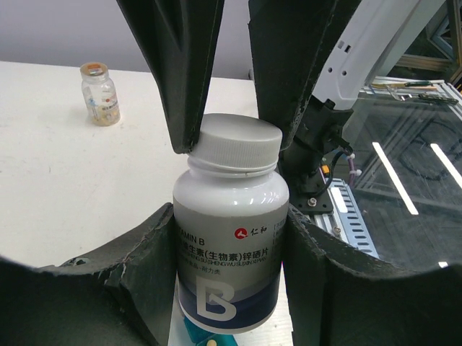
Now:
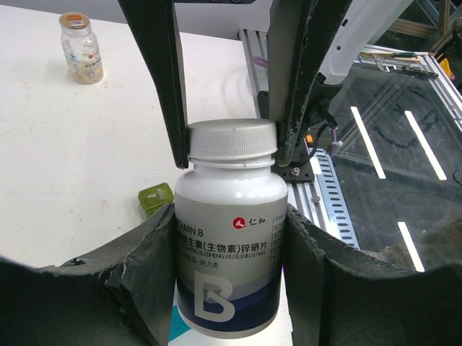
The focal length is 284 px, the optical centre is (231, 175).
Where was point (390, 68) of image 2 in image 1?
[405, 96]
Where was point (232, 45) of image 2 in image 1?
[242, 85]
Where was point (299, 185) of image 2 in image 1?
[317, 216]
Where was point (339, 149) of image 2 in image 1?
[359, 179]
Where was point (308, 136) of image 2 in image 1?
[324, 167]
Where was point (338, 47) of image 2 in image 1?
[344, 73]
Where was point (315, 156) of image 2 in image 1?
[333, 186]
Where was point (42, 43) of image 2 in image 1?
[67, 93]
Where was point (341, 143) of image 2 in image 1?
[359, 171]
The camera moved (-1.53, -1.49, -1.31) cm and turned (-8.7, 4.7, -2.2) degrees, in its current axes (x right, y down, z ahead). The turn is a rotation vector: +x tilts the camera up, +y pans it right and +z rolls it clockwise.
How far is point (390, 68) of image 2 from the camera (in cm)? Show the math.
Match in image 1: (405, 96)
Lens distortion: small
Corrected for the turn = (405, 96) rotated by (8.7, -4.7, 2.2) degrees = (386, 59)
Disparity in y = 59 - 68 = -9 px, too small to triangulate
Depth ≈ 71.1 cm
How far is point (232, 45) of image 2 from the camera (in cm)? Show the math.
Match in image 1: (242, 85)
Lens distortion: small
Corrected for the turn = (242, 85) rotated by (8.7, -4.7, 2.2) degrees = (223, 35)
Disparity in y = 35 - 45 = -10 px
Pixels from centre = 35 - 175 = -140 px
Depth = (focal length × move down - pixels from centre × move ahead) / disparity = (284 × (-1.49) - (-140) × (-1.31)) / (-10) = (-423.16 - 183.4) / (-10) = -606.56 / (-10) = 60.7 cm
